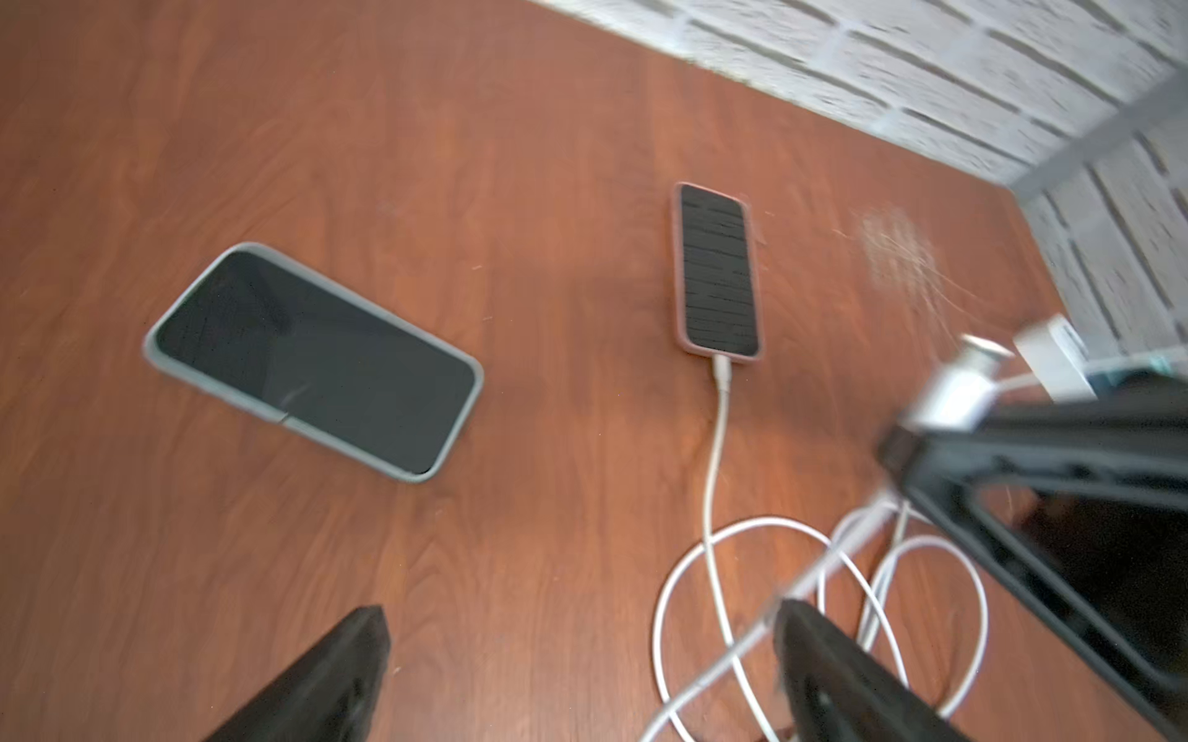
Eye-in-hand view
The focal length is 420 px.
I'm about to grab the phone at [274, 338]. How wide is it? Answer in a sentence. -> The width of the phone at [274, 338] is 7.6 cm.
